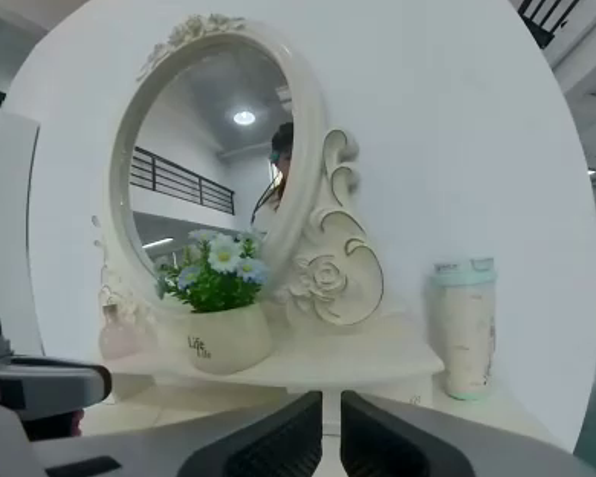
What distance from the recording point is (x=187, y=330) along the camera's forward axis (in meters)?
0.288

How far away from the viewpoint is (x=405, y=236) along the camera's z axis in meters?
0.329

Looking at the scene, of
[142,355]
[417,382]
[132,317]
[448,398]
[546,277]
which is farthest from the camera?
[132,317]

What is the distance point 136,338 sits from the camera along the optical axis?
40.1 cm

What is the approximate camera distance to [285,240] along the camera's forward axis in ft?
1.161

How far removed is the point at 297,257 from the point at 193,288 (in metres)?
0.159

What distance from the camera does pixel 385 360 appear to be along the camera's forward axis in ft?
0.727

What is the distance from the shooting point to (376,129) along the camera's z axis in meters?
0.354

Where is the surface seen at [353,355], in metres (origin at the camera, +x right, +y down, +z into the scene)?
(0.067, 0.143, 0.254)

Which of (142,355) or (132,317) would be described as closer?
(142,355)

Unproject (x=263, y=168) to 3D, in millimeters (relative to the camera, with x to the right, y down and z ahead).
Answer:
(-63, -126, 424)

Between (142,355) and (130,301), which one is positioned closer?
(142,355)

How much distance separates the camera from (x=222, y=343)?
0.255 metres

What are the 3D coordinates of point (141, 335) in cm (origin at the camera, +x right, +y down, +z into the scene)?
(-33.9, 19.0, 42.3)

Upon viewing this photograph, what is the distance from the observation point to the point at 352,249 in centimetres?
33.6

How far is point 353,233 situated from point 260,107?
30.8 cm

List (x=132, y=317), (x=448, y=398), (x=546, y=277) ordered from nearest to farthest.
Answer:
(x=448, y=398), (x=546, y=277), (x=132, y=317)

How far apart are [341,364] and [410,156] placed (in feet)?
1.057

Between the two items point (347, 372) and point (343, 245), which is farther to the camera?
point (343, 245)

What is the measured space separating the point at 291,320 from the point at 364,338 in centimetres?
12.1

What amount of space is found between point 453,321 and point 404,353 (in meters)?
0.075

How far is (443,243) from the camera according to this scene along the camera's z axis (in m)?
0.314

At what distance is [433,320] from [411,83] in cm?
40.9
